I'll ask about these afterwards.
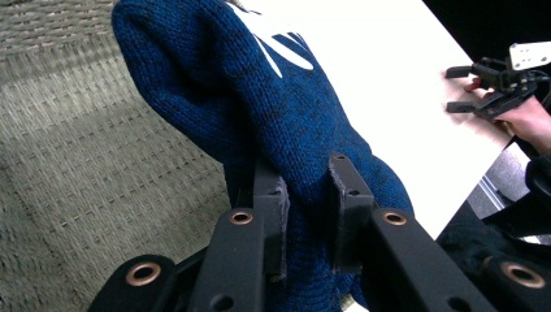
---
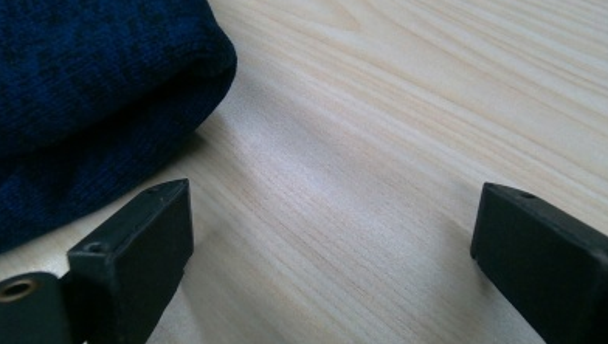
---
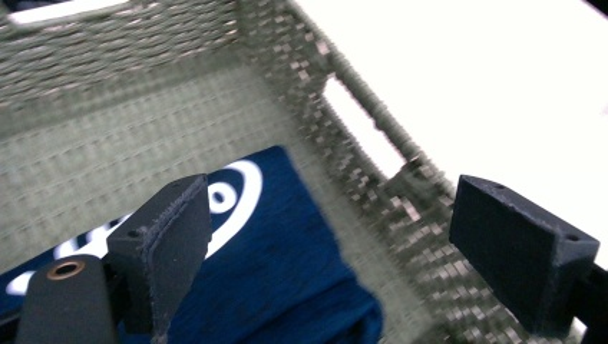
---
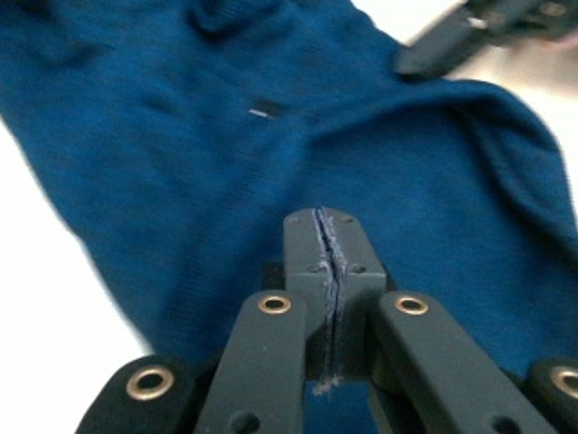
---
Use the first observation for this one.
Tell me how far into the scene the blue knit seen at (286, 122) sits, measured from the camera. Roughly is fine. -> 0.09 m.
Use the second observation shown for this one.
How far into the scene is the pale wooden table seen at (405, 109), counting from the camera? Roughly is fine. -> 0.13 m.
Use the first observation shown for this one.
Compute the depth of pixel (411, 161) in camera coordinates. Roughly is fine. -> 0.45 m.
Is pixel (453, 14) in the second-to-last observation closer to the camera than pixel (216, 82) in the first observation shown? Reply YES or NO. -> NO.
